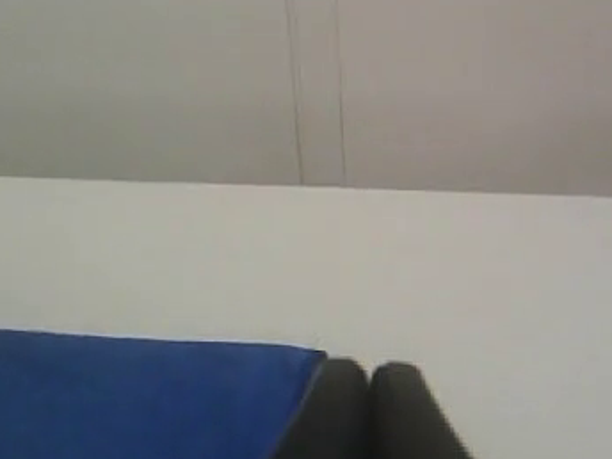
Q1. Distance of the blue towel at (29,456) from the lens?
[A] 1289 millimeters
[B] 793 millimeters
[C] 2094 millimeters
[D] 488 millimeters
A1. D

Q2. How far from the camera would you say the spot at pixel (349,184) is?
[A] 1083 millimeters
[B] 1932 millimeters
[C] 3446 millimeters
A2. A

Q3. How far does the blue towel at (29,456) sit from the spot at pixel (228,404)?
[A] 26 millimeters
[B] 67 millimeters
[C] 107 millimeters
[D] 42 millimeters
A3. C

